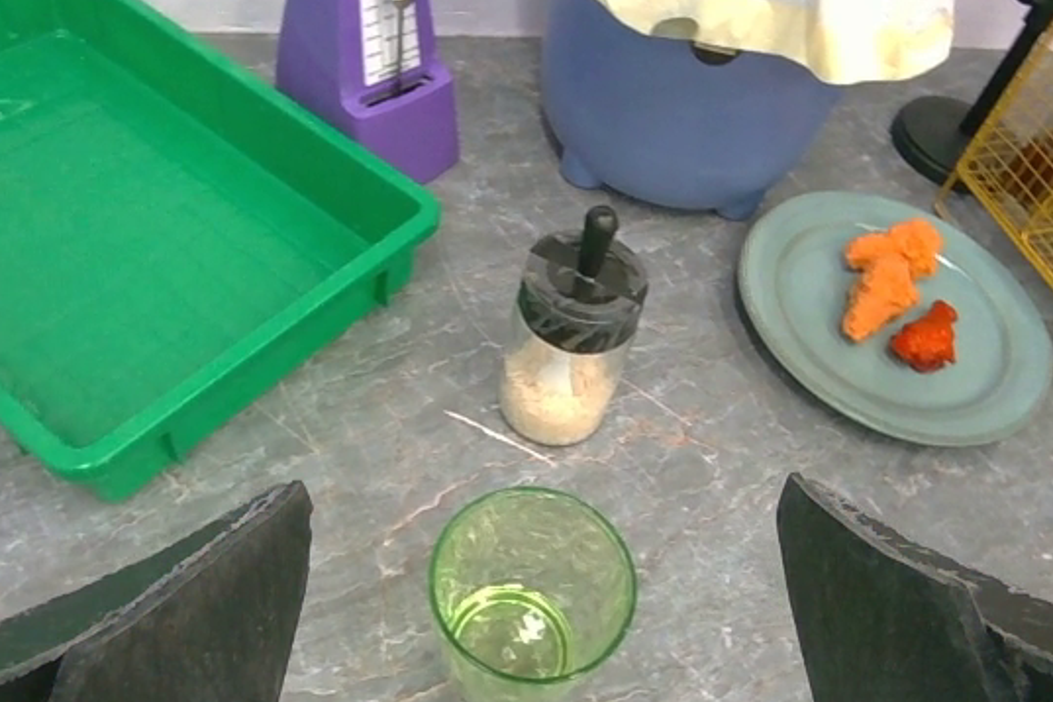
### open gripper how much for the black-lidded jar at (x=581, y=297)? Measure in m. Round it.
About 0.06 metres, judging by the image.

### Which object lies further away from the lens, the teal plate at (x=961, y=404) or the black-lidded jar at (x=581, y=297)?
The teal plate.

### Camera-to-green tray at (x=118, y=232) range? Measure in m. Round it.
I'd say 0.51 metres.

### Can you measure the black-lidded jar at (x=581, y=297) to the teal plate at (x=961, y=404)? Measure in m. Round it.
Approximately 0.29 metres.

